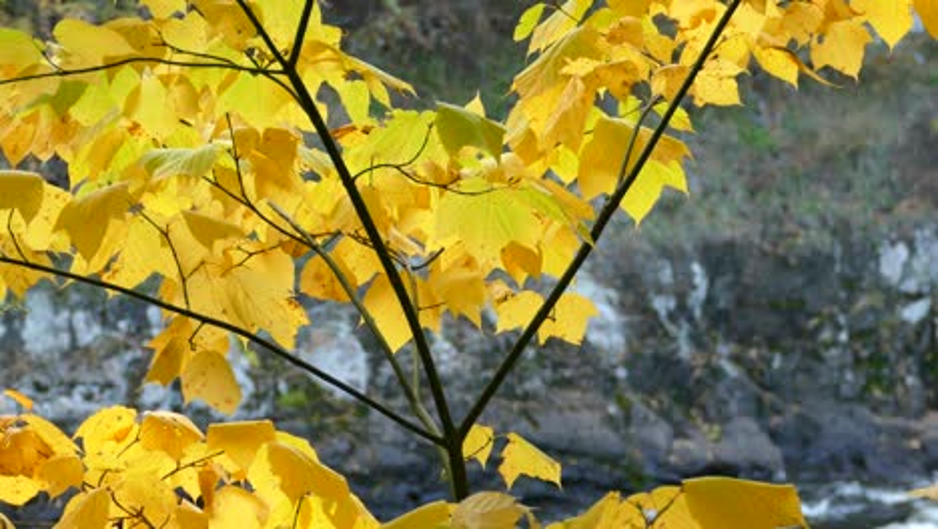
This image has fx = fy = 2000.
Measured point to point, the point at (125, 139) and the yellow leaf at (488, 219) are 0.42 m apart.
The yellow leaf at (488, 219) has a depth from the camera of 2.10 m.
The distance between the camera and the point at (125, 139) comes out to 2.19 m.
